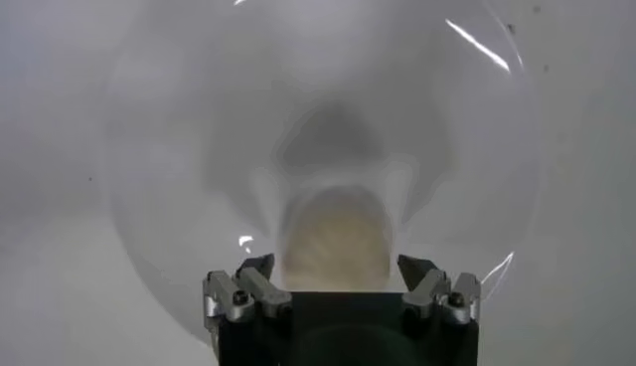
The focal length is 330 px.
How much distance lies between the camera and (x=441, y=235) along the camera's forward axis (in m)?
0.26

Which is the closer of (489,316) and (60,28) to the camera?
(60,28)

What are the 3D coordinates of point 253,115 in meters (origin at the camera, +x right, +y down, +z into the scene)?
(-0.051, -0.051, 0.244)

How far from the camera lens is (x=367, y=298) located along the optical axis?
0.529 ft

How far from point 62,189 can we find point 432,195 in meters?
0.28

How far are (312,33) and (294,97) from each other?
0.159ft

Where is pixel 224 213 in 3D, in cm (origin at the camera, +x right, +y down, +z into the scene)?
(-7.4, 2.2, 24.6)

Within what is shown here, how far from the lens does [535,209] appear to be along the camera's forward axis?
264mm

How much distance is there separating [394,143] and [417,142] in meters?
0.02

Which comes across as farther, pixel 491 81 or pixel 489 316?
pixel 489 316

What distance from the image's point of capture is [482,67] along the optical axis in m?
0.24

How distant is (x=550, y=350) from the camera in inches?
11.05

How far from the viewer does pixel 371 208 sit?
0.843 ft

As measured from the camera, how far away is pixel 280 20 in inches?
9.25

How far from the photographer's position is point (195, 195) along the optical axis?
24.3cm

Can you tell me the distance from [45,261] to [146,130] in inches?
5.02

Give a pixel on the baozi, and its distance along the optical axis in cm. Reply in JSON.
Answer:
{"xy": [336, 244], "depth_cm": 25.5}
